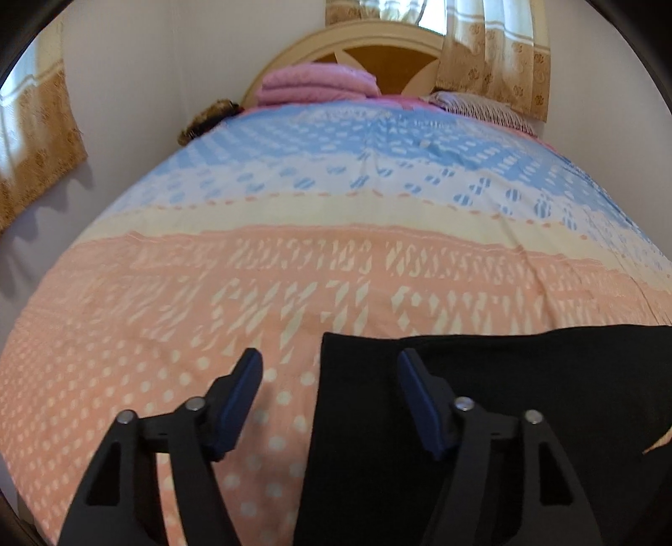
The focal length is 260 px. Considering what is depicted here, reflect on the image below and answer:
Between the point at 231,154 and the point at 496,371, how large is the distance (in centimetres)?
55.5

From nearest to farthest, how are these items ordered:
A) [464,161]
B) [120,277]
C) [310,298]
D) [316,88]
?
[310,298], [120,277], [464,161], [316,88]

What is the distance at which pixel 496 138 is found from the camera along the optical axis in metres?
0.607

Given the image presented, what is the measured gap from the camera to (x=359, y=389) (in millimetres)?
128

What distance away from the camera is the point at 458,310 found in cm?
17.6

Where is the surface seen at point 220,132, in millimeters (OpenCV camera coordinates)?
(-348, -501, 668)

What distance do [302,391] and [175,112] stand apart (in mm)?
1997

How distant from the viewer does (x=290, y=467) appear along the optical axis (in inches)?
4.35

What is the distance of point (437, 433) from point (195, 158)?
62.7 centimetres

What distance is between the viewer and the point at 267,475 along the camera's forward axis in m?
0.107

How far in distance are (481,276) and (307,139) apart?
1.472 ft

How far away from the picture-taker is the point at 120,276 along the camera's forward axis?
0.708 feet

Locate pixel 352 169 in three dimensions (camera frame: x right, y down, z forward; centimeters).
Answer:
(3.4, -16.7, 33.9)

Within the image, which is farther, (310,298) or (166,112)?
(166,112)

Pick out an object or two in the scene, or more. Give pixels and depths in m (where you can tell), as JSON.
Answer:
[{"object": "patterned pillow", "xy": [483, 104], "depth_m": 0.915}, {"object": "black pants", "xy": [525, 399], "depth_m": 0.115}, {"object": "arched headboard", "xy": [377, 38]}, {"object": "pink dotted bedspread", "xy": [146, 335], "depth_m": 0.167}]

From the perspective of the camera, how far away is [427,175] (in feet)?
1.086

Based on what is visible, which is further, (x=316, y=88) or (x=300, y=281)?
(x=316, y=88)

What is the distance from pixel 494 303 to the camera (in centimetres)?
17.6
